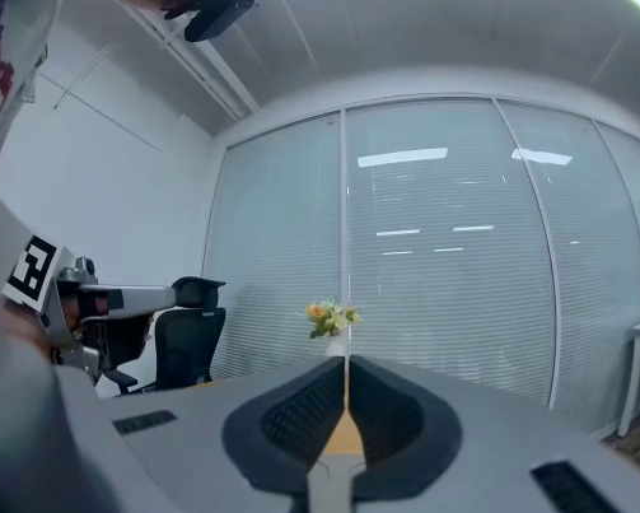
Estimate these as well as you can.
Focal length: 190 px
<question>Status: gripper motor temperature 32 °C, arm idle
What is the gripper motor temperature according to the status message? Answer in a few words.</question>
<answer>32 °C</answer>
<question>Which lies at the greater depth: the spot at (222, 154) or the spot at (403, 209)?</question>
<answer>the spot at (222, 154)</answer>
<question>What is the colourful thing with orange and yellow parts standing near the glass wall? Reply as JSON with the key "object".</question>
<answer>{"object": "vase of flowers"}</answer>
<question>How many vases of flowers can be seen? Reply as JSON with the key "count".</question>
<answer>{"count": 1}</answer>
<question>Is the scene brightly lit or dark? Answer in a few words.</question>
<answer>Fairly brightly lit</answer>
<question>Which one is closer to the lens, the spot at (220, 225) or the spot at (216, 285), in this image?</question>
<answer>the spot at (216, 285)</answer>
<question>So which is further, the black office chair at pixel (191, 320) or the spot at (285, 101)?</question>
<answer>the spot at (285, 101)</answer>
